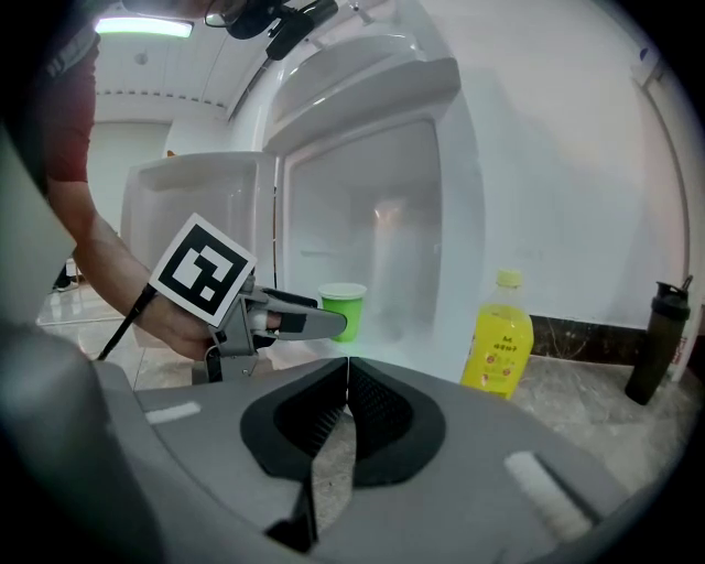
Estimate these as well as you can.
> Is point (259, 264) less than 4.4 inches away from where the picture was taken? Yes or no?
No
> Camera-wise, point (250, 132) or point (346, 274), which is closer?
point (346, 274)
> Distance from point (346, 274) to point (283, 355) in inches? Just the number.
8.3
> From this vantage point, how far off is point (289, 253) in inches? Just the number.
11.0
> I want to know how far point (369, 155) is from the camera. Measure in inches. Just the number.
9.0
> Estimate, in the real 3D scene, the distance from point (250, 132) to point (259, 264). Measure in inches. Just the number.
79.1
